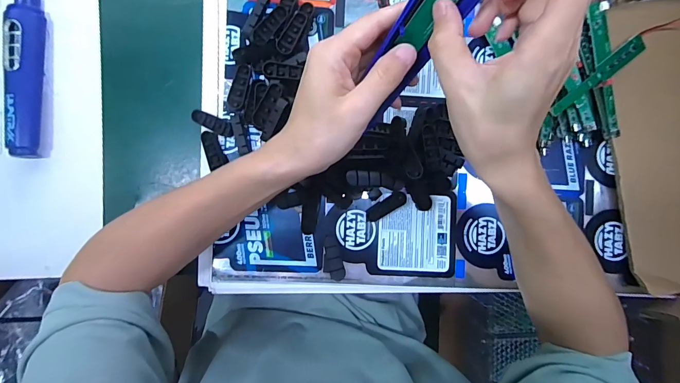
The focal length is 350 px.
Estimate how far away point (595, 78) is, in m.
0.368
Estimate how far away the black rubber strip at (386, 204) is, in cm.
38.3
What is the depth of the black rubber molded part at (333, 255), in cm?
37.9
